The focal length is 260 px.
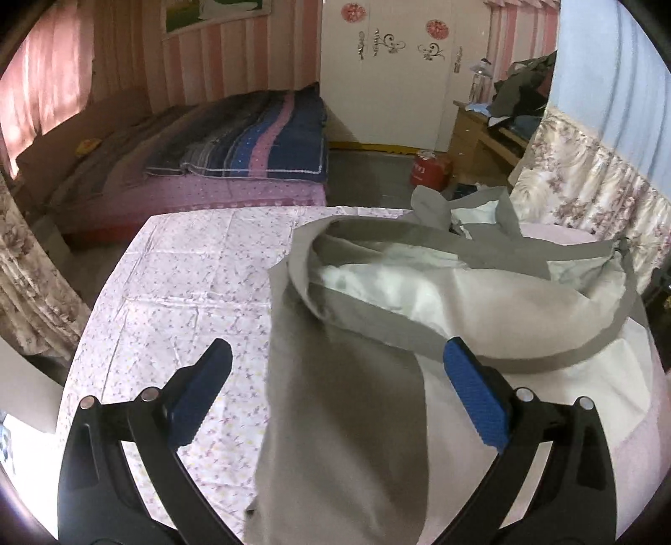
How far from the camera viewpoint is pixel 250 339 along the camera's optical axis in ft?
0.788

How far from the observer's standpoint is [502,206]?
1.079ft

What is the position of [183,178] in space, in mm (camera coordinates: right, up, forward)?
(-730, 429, 1030)

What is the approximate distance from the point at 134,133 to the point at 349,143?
2.069 m

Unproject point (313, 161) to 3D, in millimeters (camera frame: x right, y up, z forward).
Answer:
(-98, 468, 1060)

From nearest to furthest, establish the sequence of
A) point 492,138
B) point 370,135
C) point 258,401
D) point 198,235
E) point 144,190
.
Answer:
point 258,401
point 198,235
point 144,190
point 492,138
point 370,135

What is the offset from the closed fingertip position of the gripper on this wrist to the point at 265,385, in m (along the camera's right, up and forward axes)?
(-0.062, -0.069, 0.078)

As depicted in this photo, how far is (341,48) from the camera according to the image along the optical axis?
1.627 m

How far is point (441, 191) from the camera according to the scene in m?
1.871

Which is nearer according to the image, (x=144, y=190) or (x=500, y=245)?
(x=500, y=245)

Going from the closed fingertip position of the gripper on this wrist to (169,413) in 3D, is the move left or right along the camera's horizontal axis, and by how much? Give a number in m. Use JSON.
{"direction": "left", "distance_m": 0.047}

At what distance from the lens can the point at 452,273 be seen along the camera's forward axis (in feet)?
0.604

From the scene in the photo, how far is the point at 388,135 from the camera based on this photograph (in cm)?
225.9

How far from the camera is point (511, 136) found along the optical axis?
105.6 centimetres

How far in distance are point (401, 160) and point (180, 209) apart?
195.0cm

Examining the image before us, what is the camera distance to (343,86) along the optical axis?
189.8cm

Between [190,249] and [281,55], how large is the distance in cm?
285.0

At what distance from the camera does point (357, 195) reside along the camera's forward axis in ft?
5.772

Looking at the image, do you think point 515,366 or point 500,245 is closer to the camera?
point 515,366

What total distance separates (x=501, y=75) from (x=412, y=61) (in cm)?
80.9

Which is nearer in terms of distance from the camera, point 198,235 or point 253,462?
point 253,462

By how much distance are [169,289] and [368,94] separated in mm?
2377

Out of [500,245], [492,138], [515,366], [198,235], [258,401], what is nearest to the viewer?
[515,366]

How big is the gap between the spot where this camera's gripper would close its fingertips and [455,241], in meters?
0.205

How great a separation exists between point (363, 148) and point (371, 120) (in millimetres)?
296

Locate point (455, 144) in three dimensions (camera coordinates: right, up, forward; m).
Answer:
(0.931, 0.974, 1.705)

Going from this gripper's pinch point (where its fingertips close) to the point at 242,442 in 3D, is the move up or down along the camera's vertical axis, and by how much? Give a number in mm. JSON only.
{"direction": "down", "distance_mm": 111}
